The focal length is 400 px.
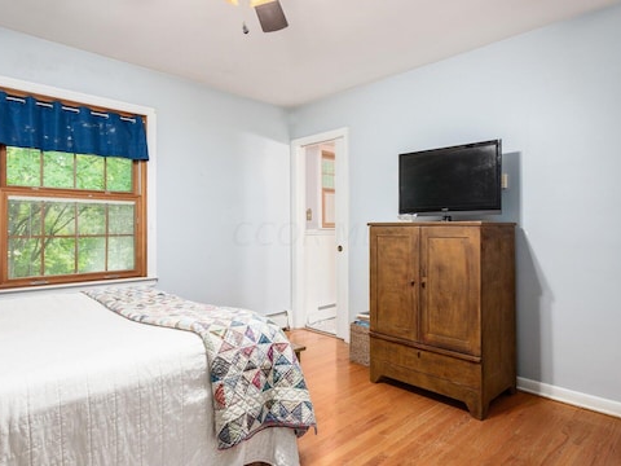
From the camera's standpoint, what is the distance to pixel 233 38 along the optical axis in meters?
2.93

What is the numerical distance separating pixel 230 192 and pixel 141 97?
1.18 m

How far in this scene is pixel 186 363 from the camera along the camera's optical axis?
1558 mm

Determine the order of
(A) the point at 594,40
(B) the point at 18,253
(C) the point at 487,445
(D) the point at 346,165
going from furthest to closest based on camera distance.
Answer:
1. (D) the point at 346,165
2. (B) the point at 18,253
3. (A) the point at 594,40
4. (C) the point at 487,445

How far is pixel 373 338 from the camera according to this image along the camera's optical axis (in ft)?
10.2

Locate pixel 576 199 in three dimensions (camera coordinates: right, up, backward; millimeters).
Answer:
(1746, 217, -2621)

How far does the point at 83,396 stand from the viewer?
1327mm

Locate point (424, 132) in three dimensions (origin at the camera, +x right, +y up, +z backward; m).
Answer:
(0.97, 0.85, -3.41)

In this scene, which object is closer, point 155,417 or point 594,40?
point 155,417

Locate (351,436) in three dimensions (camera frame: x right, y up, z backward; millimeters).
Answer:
(227, -1128, -2224)

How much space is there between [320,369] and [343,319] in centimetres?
87

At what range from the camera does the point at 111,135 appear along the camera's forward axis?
334 centimetres

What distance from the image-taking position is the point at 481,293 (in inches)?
97.5

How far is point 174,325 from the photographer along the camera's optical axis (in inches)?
69.5

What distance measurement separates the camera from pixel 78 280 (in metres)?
3.21

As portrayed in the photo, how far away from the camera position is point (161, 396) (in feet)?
4.89

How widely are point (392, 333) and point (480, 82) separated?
2014mm

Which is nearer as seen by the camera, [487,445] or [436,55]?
[487,445]

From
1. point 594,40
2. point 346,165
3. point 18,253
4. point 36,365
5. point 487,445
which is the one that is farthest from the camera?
point 346,165

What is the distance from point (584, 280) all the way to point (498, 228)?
0.63 m

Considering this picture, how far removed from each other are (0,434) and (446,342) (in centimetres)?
231

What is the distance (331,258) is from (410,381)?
8.40ft

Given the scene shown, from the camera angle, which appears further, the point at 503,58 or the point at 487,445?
the point at 503,58
